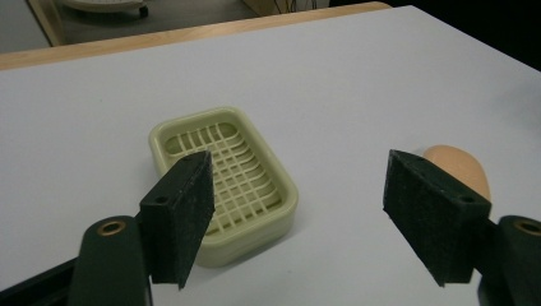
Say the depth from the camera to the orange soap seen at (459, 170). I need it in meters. Depth: 0.243 m.
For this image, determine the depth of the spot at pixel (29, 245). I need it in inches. Roughly 7.5 in.
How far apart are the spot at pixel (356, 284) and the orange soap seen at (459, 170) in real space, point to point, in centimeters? I get 14.0 cm.
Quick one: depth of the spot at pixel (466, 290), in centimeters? Looks like 20.1 cm.
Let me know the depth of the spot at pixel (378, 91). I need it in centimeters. The depth is 35.6 cm.
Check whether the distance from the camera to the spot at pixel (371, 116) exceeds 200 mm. yes
